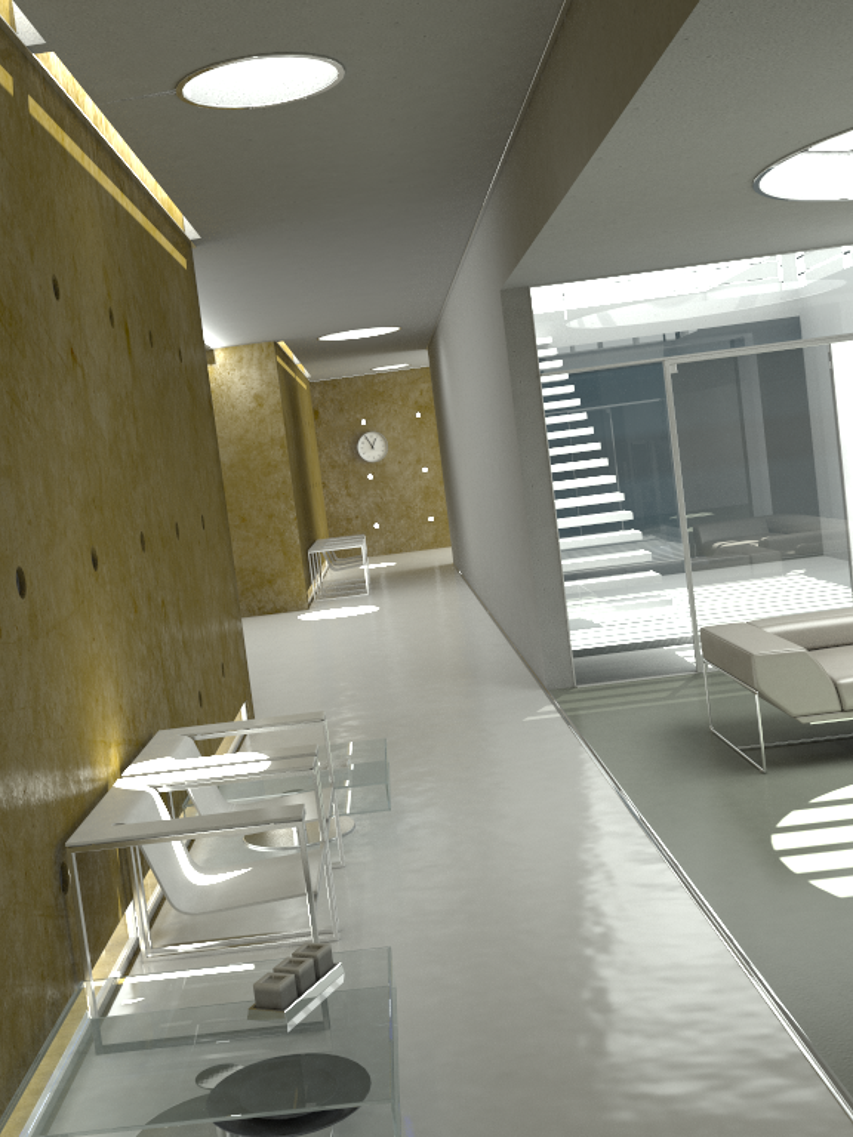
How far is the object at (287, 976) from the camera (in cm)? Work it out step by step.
Endpoints: (249, 1019), (333, 957)
True size ≈ 27.8 cm
Size in the image = sqrt((333 - 249)^2 + (1019 - 957)^2) = 104 px
Focal length ≈ 1310 px
Depth = focal length * true size / size in the image = 1310 * 27.8 / 104 = 350.2 cm
